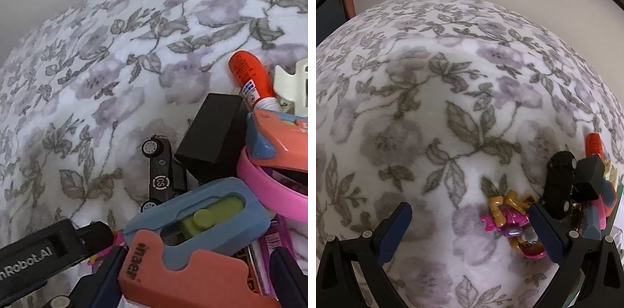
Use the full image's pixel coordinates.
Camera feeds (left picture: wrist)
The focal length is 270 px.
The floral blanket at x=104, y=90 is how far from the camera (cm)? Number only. 30.1
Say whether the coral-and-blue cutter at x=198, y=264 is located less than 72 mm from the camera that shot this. no
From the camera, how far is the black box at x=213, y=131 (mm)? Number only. 155
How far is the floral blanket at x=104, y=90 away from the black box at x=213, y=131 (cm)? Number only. 18.4
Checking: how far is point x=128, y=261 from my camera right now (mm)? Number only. 99
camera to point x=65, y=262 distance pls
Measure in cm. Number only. 11.2
